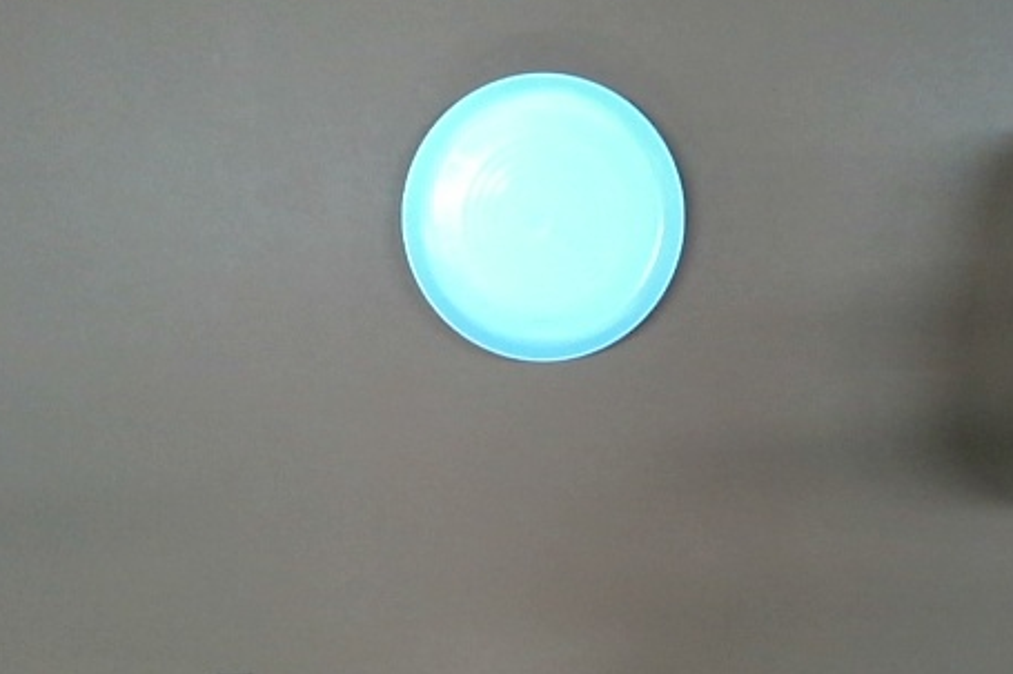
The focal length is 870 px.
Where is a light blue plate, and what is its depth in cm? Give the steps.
Position in the image: (542, 210)
Edge pixels: (543, 74), (543, 361)
Apparent size = 361 - 74 = 287 px
Physical size ≈ 18.5 cm
Depth = focal length × physical size / apparent size = 870 × 18.5 / 287 = 56.1 cm
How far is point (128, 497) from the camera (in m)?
0.631
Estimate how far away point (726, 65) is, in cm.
55.4
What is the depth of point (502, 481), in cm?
61.6
